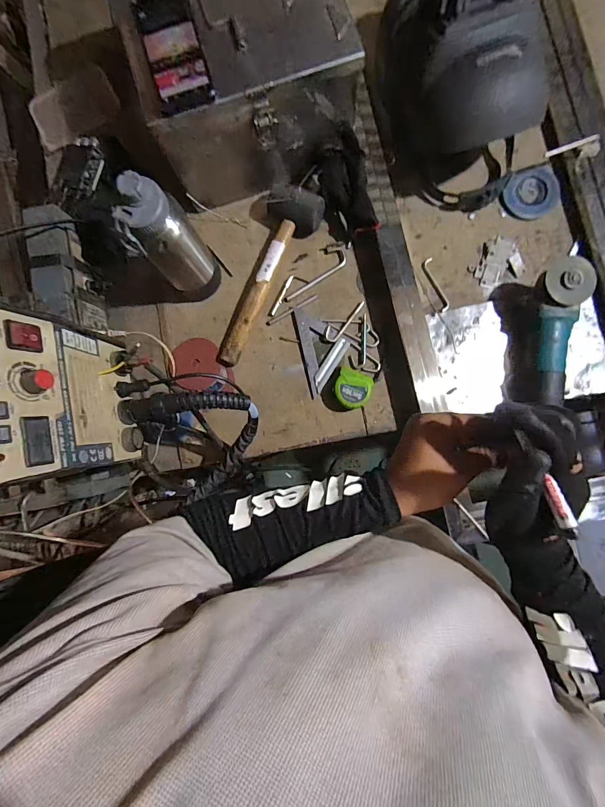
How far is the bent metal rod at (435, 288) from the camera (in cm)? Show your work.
Opposite edges: (425, 259), (446, 312)
Real size ~ 10.4 cm
Size in pixels = sqrt((446 - 425)**2 + (312 - 259)**2) = 57 px
Focal length ~ 360 px
Distance = focal length * real size / size in pixels = 360 * 10.4 / 57 = 65.7 cm
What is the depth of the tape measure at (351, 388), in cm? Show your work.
Opposite edges: (360, 371), (344, 408)
Real size ~ 7.2 cm
Size in pixels = sqrt((360 - 344)**2 + (408 - 371)**2) = 40 px
Distance = focal length * real size / size in pixels = 360 * 7.2 / 40 = 64.8 cm
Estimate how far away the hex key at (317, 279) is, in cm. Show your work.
Opposite edges: (288, 301), (344, 250)
Real size ~ 14.1 cm
Size in pixels = sqrt((344 - 288)**2 + (301 - 250)**2) = 76 px
Distance = focal length * real size / size in pixels = 360 * 14.1 / 76 = 66.8 cm
